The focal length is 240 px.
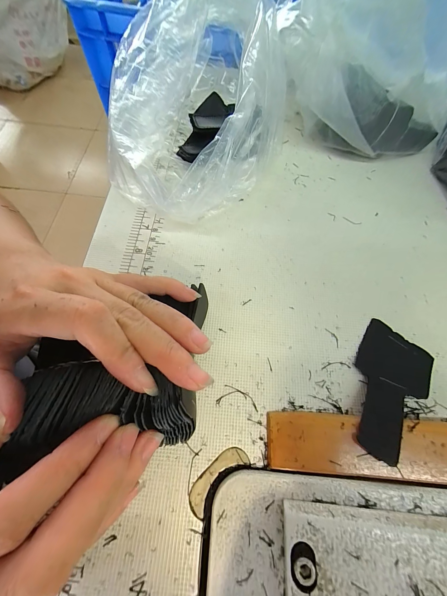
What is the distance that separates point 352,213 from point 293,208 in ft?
0.186

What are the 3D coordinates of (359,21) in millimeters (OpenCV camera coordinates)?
(115, -234, 207)

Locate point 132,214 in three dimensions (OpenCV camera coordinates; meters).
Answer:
(-0.080, -0.073, 0.215)

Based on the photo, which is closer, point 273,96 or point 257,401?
point 257,401

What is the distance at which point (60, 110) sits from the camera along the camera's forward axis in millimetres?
1371

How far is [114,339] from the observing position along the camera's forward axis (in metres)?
0.106

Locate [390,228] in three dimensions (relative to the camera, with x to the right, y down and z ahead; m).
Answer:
(0.157, -0.066, 0.230)

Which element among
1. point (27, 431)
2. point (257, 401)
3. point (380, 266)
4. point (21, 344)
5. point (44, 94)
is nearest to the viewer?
point (27, 431)

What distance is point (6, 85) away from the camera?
4.307 feet

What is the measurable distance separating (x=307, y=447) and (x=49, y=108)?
1994 mm

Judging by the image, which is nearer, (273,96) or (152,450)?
(152,450)

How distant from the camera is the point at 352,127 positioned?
0.228 m

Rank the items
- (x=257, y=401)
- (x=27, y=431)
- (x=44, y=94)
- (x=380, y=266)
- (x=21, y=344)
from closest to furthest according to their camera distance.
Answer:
(x=27, y=431)
(x=21, y=344)
(x=257, y=401)
(x=380, y=266)
(x=44, y=94)

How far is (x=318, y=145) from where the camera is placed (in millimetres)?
270

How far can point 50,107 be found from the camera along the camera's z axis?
138.5cm

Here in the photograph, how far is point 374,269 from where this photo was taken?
210mm

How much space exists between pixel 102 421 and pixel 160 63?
11.03 inches

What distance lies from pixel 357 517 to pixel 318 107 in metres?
0.307

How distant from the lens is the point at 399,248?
0.719 feet

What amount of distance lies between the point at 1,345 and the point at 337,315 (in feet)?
0.702

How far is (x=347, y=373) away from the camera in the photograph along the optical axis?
0.173m

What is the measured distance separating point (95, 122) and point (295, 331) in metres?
1.635

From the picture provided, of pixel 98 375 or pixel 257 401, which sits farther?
pixel 257 401
